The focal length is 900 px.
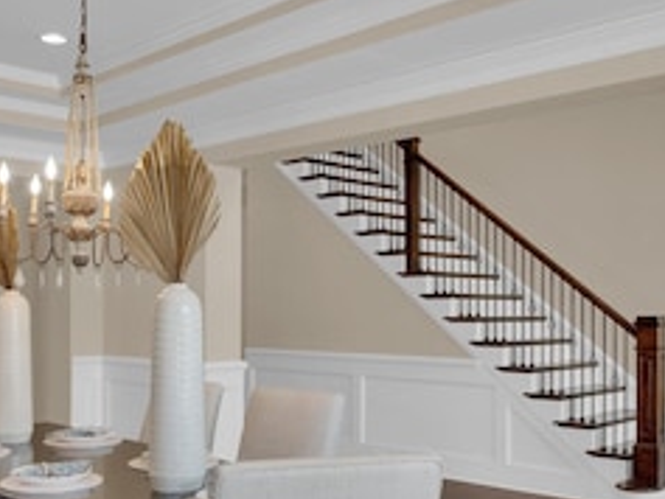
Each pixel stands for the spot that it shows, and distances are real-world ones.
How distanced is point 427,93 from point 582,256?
2.99 metres

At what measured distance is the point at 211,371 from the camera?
19.7 ft

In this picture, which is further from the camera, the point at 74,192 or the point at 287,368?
the point at 287,368

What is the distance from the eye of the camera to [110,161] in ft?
21.6

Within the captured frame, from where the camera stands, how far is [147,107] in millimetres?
5518

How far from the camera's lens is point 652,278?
6.65m

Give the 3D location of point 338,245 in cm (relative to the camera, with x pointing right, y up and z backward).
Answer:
(4, 2, -716)

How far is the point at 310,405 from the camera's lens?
3.67 m

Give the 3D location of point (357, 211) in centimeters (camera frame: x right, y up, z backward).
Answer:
(19, 28, -709)

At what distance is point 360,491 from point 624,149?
17.7 ft

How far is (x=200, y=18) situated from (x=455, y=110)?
4.27 ft

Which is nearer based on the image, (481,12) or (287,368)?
(481,12)

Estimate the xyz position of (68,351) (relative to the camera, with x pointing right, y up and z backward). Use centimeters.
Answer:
(-198, -77, -666)

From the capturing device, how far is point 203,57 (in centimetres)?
472

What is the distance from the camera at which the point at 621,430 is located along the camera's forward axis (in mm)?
6324

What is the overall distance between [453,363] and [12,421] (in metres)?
3.54

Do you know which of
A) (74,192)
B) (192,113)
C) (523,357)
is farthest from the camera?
(523,357)

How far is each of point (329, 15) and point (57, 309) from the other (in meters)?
3.79

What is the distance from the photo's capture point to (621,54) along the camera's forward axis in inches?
152

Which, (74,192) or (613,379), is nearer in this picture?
(74,192)

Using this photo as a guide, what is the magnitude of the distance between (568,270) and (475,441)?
1.66 metres

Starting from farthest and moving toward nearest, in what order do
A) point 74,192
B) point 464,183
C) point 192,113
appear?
point 464,183 > point 192,113 > point 74,192

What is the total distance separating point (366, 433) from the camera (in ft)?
22.8
